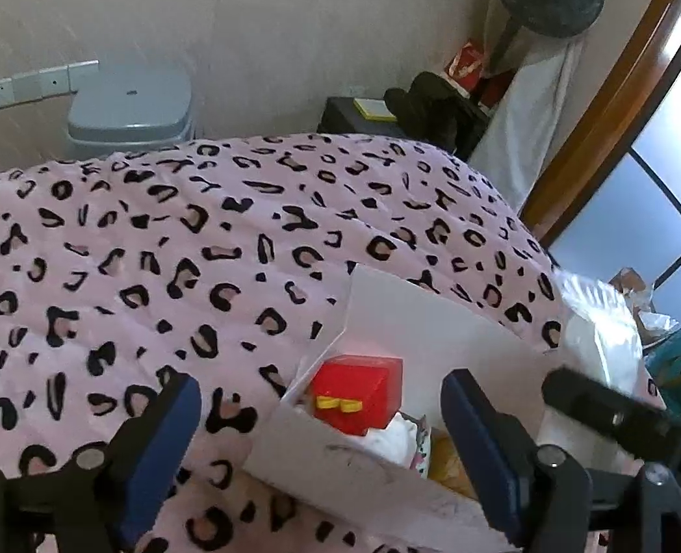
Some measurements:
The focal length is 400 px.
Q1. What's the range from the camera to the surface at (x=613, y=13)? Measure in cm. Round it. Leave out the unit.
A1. 79

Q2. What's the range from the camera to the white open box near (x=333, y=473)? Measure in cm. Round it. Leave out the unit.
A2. 20

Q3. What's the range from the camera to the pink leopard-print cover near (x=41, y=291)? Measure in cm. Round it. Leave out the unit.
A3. 32

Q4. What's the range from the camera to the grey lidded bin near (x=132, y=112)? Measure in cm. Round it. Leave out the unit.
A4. 67

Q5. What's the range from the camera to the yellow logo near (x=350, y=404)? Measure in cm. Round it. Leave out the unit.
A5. 23

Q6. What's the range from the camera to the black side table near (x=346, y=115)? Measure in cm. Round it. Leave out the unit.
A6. 117

